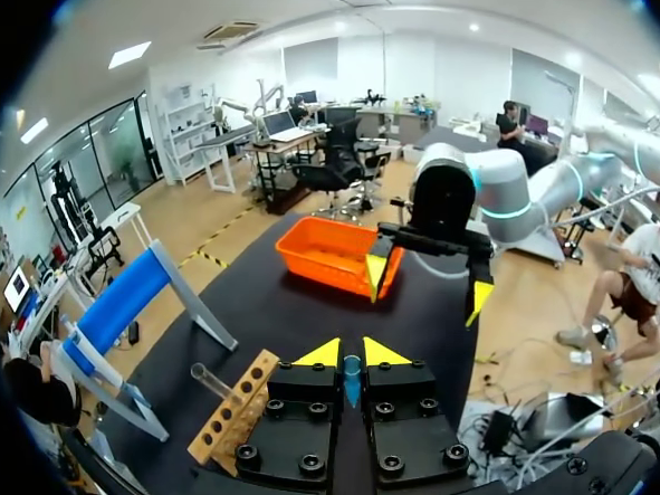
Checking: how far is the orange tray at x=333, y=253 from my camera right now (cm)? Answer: Approx. 67.1cm.
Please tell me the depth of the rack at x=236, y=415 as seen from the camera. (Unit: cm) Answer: Approx. 27.6cm.
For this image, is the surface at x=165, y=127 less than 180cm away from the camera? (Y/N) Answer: N.
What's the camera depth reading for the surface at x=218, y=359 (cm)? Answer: Approx. 44.0cm.
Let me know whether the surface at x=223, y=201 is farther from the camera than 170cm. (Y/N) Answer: Y.
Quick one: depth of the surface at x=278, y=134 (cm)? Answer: Approx. 210.9cm.
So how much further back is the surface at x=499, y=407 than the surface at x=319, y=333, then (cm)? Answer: Approx. 23.1cm.
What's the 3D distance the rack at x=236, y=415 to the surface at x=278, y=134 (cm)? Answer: Approx. 230.9cm.
